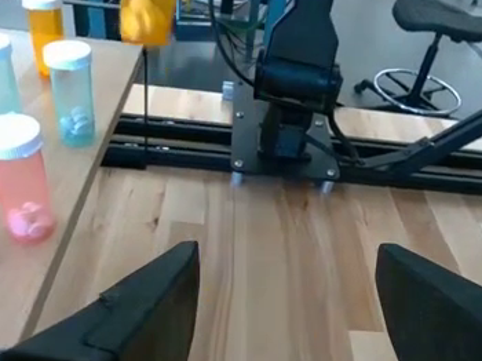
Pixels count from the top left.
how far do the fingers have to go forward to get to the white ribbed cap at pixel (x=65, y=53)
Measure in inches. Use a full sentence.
Moving straight along its axis, the tool tip reaches the level of the white ribbed cap at pixel (x=65, y=53) after 6.9in.
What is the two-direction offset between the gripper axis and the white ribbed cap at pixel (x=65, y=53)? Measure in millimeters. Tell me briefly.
Shift 123mm to the left and 40mm up.
